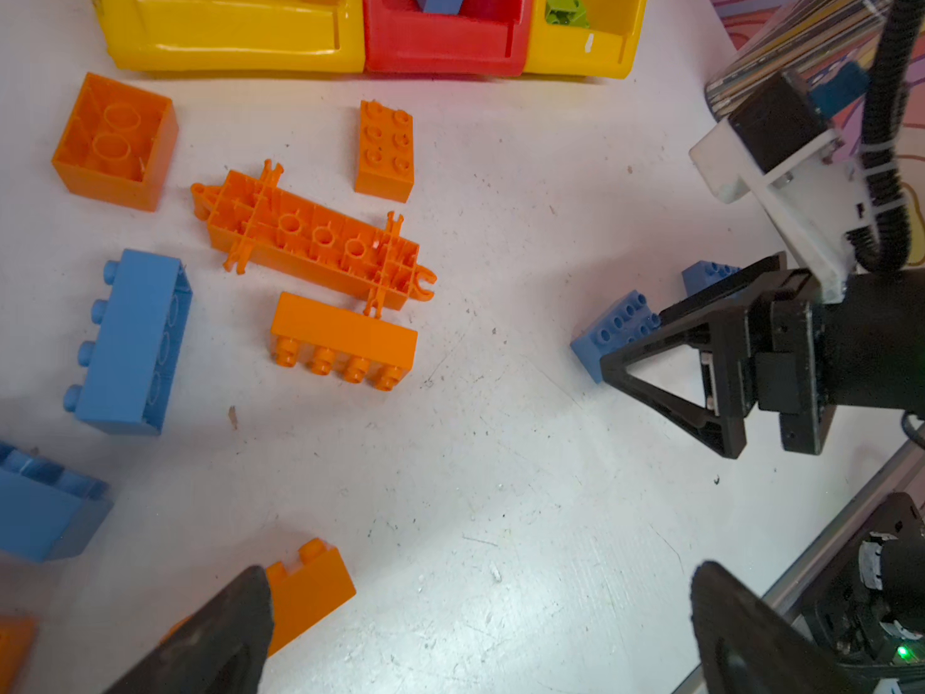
Which edge should a side-to-side scan start from, left or right, if the orange brick @ <122, 130> is meant to come ahead of the long blue brick @ <629, 321>?
a) right
b) left
b
Which of the long blue brick @ <629, 321> or the orange brick @ <122, 130> would a right-to-left scan of the image pass over second?
a) the orange brick
b) the long blue brick
a
Which would a tape measure from the camera show a smaller reading for, the orange brick @ <122, 130> or the long blue brick @ <629, 321>?
a) the orange brick
b) the long blue brick
a
With +z pointing forward from the camera, does the long blue brick @ <629, 321> have the lesser z coordinate compared with the orange brick @ <122, 130>?
a) no
b) yes
a
